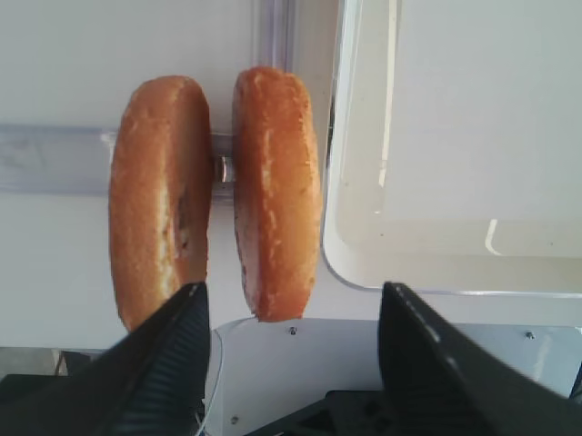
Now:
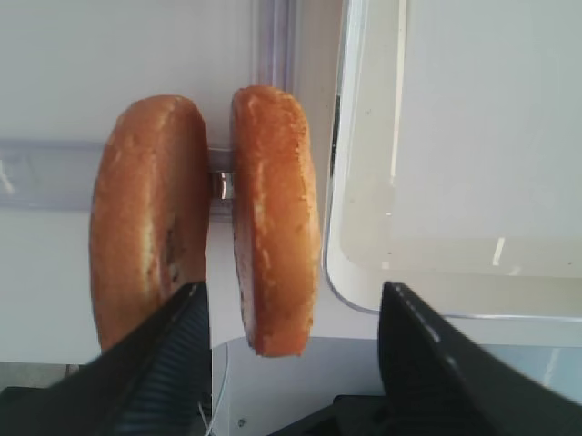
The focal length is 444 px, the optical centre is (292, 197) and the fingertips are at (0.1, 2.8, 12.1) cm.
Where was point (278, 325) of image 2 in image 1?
[282, 284]
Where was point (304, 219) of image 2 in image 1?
[307, 182]
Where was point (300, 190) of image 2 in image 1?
[304, 156]
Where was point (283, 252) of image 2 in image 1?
[287, 213]
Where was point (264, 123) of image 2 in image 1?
[269, 97]
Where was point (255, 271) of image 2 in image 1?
[261, 232]
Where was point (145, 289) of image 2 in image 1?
[161, 248]
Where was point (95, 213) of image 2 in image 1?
[114, 177]
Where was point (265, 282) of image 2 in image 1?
[270, 242]
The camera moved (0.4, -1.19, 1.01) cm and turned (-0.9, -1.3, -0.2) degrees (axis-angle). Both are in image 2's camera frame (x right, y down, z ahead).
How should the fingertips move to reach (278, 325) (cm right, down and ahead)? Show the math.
Same point in image 1: (282, 284)
Lens distortion: small
Without the rotation = (282, 284) rotated by (0.9, 1.3, 0.2) degrees = (292, 277)
Parallax in y = 277 - 325 = -48 px
Pixels from centre = 277 - 197 = 80 px
Depth = (focal length * move down - pixels from centre * move ahead) / parallax = (444 * (-1.19) - 80 * 1.01) / (-48) = (-528.36 - 80.8) / (-48) = -609.16 / (-48) = 12.7 cm
Right of the camera = (x - centre x) * depth / focal length = (278 - 292) * 12.7 / 444 = -0.4 cm
Down from the camera = (y - centre y) * depth / focal length = (325 - 197) * 12.7 / 444 = 3.7 cm
From the fingertips = (right, down, depth) - fingertips = (-0.4, 3.7, 12.7) - (0.1, 2.8, 12.1) = (-0.5, 0.9, 0.6) cm
Is that point where the fingertips would close? maybe
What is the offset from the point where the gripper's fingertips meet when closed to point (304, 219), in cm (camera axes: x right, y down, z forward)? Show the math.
Same point in image 1: (307, 182)
Lens distortion: small
Without the rotation = (307, 182) rotated by (0.9, 1.3, 0.2) degrees = (317, 175)
Parallax in y = 175 - 219 = -44 px
Pixels from centre = 175 - 197 = -22 px
Depth = (focal length * move down - pixels from centre * move ahead) / parallax = (444 * (-1.19) - (-22) * 1.01) / (-44) = (-528.36 - (-22.22)) / (-44) = -506.14 / (-44) = 11.5 cm
Right of the camera = (x - centre x) * depth / focal length = (304 - 292) * 11.5 / 444 = 0.3 cm
Down from the camera = (y - centre y) * depth / focal length = (219 - 197) * 11.5 / 444 = 0.6 cm
From the fingertips = (right, down, depth) - fingertips = (0.3, 0.6, 11.5) - (0.1, 2.8, 12.1) = (0.2, -2.2, -0.6) cm
Is that point where the fingertips would close? no
